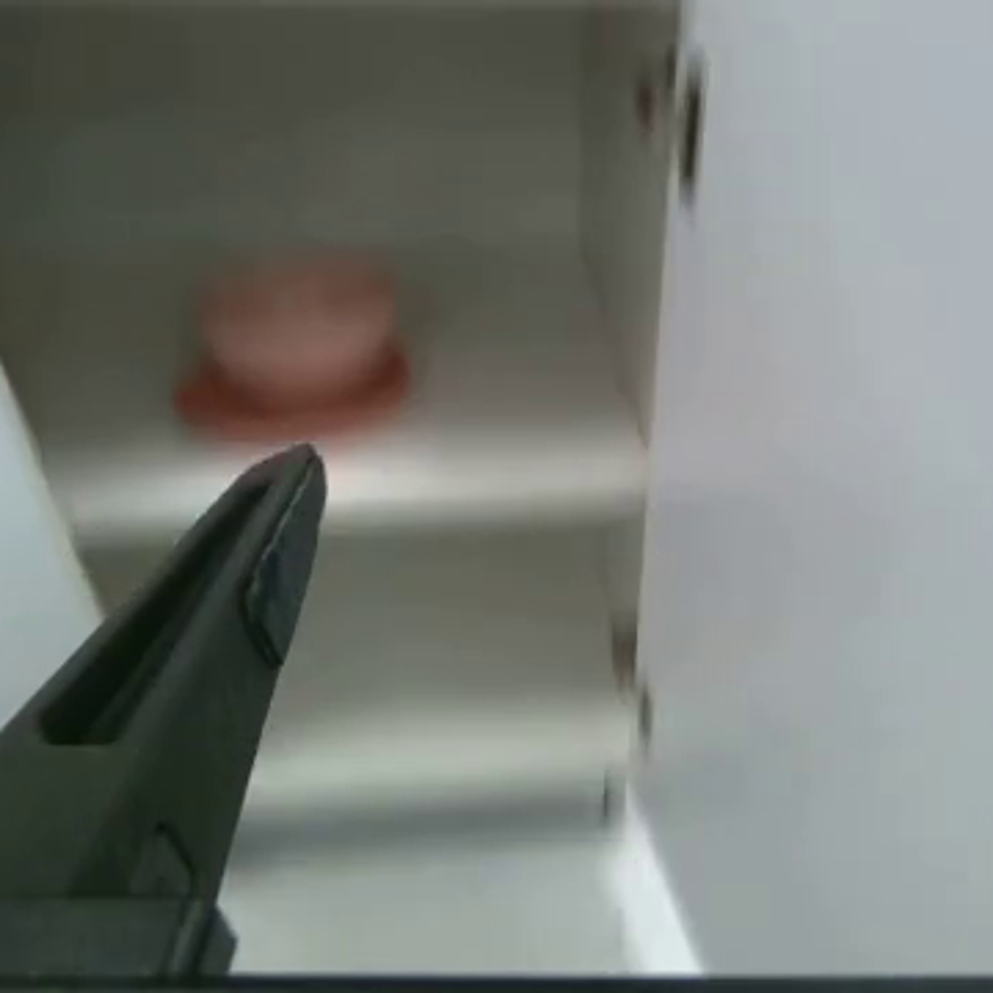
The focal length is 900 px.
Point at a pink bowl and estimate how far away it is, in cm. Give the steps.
Pixel: (299, 315)
Edges: (207, 347), (392, 320)
Apparent size = sqrt((392 - 207)**2 + (347 - 320)**2) = 187 px
Physical size ~ 12.4 cm
Distance = focal length * physical size / apparent size = 900 * 12.4 / 187 = 59.7 cm
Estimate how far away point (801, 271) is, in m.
0.375
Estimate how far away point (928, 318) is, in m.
0.299
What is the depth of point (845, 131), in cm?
32.9
